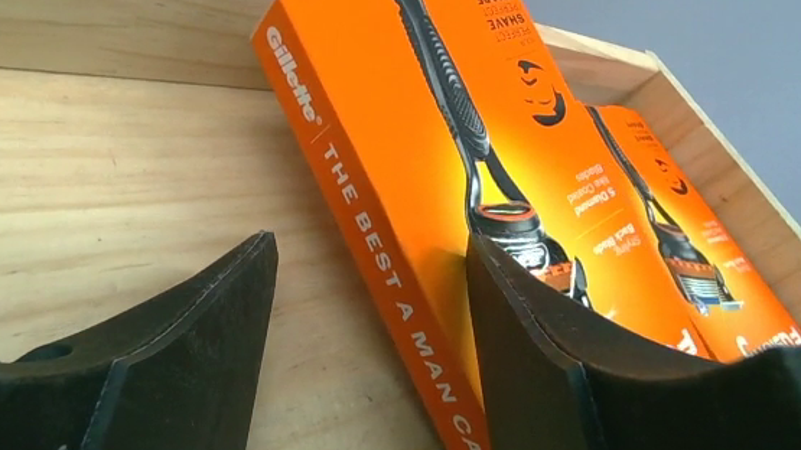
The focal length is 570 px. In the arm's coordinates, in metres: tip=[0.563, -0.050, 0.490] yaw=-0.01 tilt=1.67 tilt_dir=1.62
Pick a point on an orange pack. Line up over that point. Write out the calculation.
Orange pack: pixel (440, 127)
Where the gripper would land: (370, 249)
Offset right in the picture ≈ 0.013 m
Offset up in the picture ≈ 0.039 m
Picture right, in the arm's axes = (cos(yaw), sin(yaw)) = (cos(-0.01), sin(-0.01)) = (1.000, -0.010)
Picture up, in the arm's axes = (-sin(yaw), cos(yaw)) = (0.010, 1.000)
Move = offset right × picture right + offset up × picture up = 0.013 × (1.000, -0.010) + 0.039 × (0.010, 1.000) = (0.013, 0.039) m
Goal = tip + move = (0.563, -0.050) + (0.013, 0.039) = (0.576, -0.011) m
Length of the move = √(0.013² + 0.039²) = 0.041 m
Lined up before the move (within 0.02 m)? 0.041 ≥ 0.02, so no
